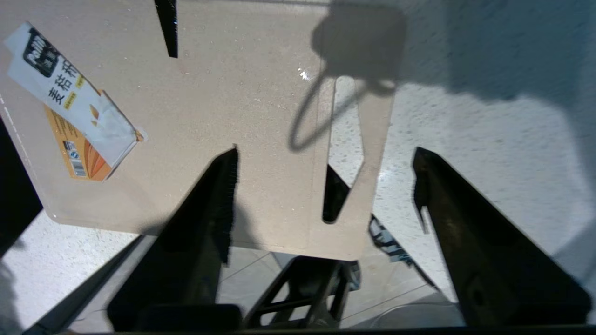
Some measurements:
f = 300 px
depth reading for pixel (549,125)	234 mm
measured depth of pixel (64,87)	282 mm
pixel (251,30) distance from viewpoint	235 mm
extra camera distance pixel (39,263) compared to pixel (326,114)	167 mm
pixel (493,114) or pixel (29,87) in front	pixel (493,114)
